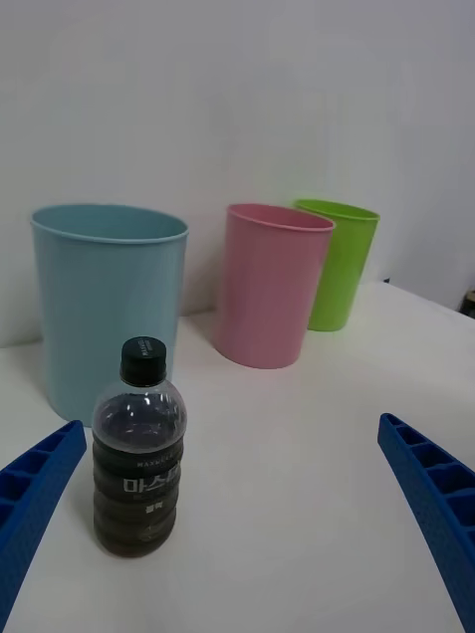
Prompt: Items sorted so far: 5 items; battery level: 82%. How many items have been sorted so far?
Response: So far, 5 items have been sorted.

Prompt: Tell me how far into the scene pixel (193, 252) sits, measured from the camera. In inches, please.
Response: 27.0

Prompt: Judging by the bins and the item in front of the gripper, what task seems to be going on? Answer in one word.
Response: Sorting

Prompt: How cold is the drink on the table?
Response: Can't tell from a photo

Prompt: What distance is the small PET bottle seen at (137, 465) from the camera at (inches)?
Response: 10.5

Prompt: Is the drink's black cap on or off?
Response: On, closed

